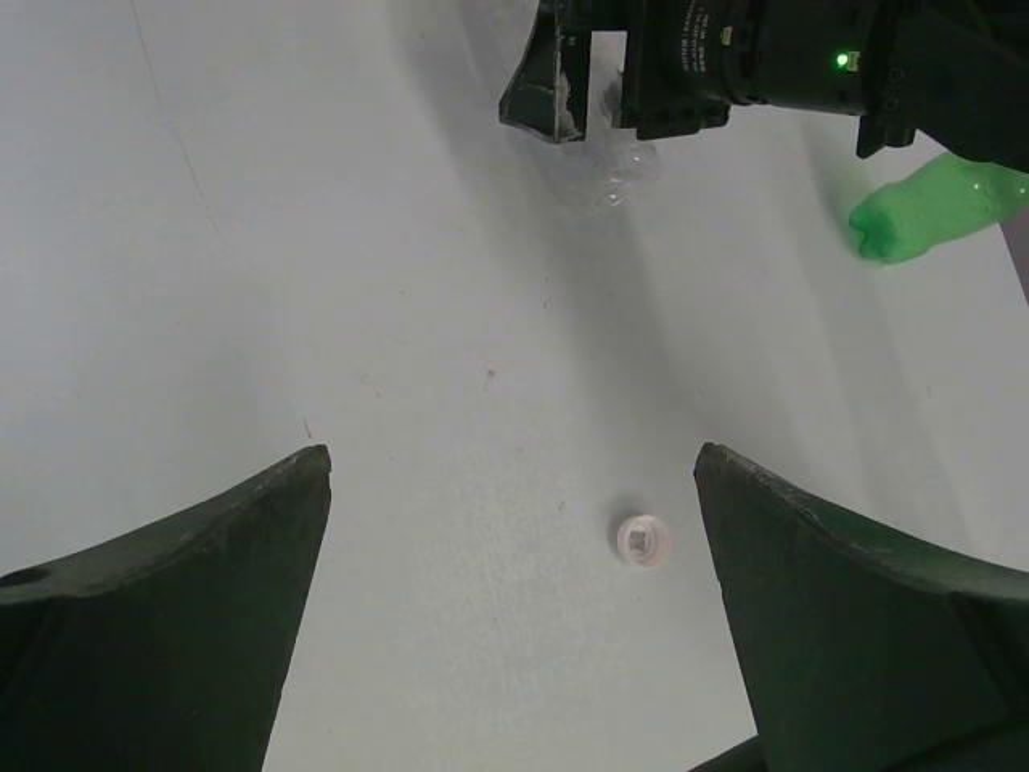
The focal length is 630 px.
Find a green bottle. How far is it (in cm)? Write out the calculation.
Pixel: (955, 197)
Endpoints: (922, 167), (955, 238)
Span in pixels = √((955 - 922)² + (238 - 167)²) = 78 px
Real span ≈ 5.6 cm
Depth = focal length · real span / span in pixels = 630 · 5.6 / 78 = 45.2 cm
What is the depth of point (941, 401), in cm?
49.4
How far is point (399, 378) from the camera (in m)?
0.337
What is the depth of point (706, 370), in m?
0.413
